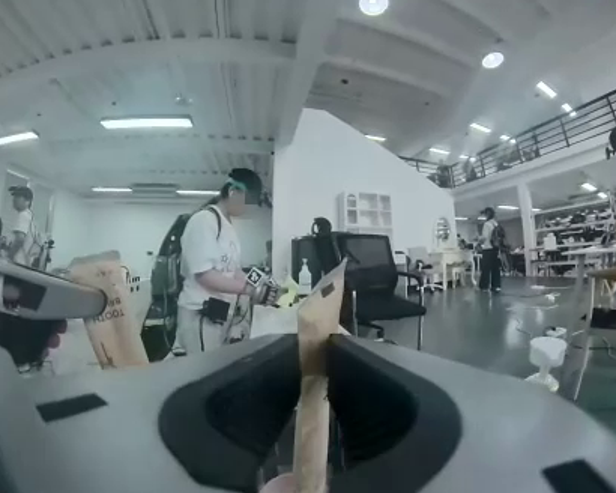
Question: Say which is more distant from the camera: the spot at <361, 90> or the spot at <322, 24>.
[A] the spot at <361, 90>
[B] the spot at <322, 24>
Answer: [A]

Question: Please compare the spot at <460, 295> and the spot at <211, 116> and say which is nearer to the camera.
[A] the spot at <460, 295>
[B] the spot at <211, 116>
Answer: [B]

Question: Please report the distance between the lens and the spot at <157, 99>.
[A] 30.9 ft
[B] 14.6 ft
[C] 6.9 ft
Answer: [C]

Question: What depth does the camera see the spot at <221, 92> at?
[A] 3.4 ft
[B] 7.0 ft
[C] 4.9 ft
[D] 10.0 ft
Answer: [B]

Question: From this vantage point, how far off is the spot at <502, 326>?
[A] 4.0 ft
[B] 6.0 ft
Answer: [B]

